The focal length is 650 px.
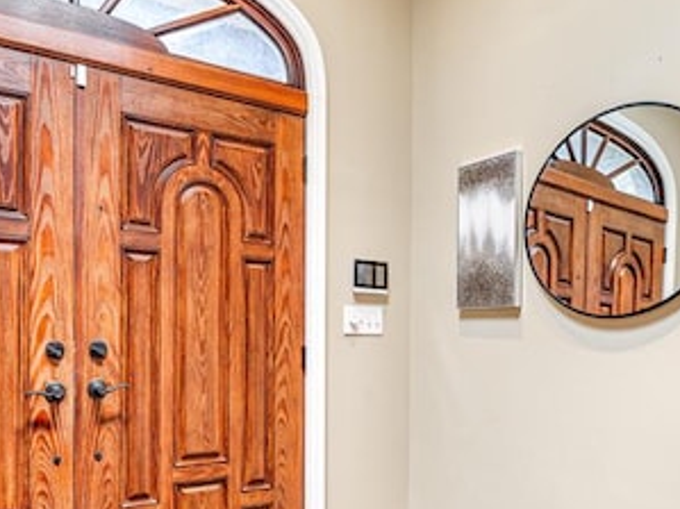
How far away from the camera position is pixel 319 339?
8.78 ft

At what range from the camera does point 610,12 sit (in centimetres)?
237

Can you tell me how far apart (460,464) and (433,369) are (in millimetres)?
428

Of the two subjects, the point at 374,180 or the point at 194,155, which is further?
the point at 374,180

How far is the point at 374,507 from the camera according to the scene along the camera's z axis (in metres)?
2.80

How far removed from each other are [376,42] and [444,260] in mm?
1020

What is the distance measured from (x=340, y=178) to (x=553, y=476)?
1.46 metres

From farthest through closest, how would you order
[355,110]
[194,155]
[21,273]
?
1. [355,110]
2. [194,155]
3. [21,273]

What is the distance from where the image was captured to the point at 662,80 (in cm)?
219

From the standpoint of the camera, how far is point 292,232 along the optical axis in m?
2.68

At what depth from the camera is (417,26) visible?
3.15 m

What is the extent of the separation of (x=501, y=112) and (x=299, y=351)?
1252 mm

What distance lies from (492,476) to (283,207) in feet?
4.50

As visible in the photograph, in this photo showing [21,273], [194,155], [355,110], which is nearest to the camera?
[21,273]

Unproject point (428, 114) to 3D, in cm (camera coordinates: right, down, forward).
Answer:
(39, -61, 304)

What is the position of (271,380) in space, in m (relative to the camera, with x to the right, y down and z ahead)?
(-0.28, 0.52, 2.57)

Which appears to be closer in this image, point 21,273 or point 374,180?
point 21,273

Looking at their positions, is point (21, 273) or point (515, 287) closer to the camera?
point (21, 273)

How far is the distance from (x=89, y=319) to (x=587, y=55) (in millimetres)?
1954

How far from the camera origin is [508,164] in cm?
263

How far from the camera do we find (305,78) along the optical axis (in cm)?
281

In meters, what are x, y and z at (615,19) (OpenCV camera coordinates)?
(0.91, -0.77, 2.35)

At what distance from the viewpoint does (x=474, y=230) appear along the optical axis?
273cm
